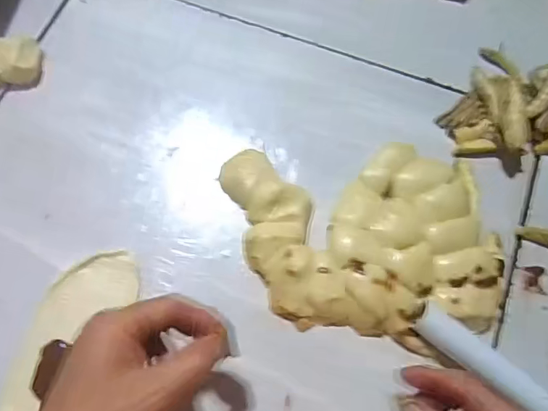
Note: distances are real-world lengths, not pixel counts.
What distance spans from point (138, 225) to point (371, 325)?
22.8cm

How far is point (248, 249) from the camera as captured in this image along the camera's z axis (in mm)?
399

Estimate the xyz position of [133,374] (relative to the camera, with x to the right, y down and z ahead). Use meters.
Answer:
(-0.079, 0.095, 0.261)

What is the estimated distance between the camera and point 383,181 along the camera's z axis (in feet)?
1.354

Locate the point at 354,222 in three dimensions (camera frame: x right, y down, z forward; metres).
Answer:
(0.069, 0.015, 0.401)

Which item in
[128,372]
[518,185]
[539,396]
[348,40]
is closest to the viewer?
[128,372]

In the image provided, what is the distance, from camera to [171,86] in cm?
47.2

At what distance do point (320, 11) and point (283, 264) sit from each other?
28.9 centimetres

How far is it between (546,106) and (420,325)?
0.772 ft

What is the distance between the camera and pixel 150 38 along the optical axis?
1.575ft

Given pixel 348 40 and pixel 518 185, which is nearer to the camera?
pixel 518 185

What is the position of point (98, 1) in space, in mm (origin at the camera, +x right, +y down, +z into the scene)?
(-183, -214, 492)

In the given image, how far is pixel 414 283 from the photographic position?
38.1 cm

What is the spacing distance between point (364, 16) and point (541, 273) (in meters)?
0.311

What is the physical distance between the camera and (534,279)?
0.403 m

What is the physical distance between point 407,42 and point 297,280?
28.3 centimetres

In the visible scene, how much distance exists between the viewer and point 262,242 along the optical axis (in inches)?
15.46

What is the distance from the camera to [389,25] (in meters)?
0.499

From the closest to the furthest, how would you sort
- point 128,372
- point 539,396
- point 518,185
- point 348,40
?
point 128,372 → point 539,396 → point 518,185 → point 348,40

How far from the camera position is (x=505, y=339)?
15.27 inches

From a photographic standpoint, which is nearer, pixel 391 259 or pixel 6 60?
pixel 391 259

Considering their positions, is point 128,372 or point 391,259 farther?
point 391,259

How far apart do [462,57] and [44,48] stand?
1.372ft
